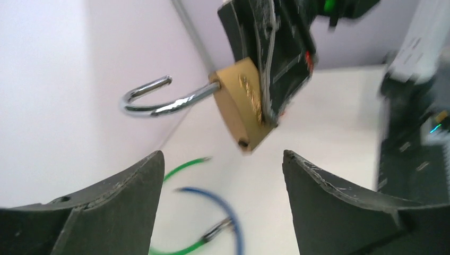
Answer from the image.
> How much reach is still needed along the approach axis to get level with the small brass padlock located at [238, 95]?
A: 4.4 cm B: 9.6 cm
A
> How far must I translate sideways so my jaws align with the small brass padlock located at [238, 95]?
Right by 1.1 cm.
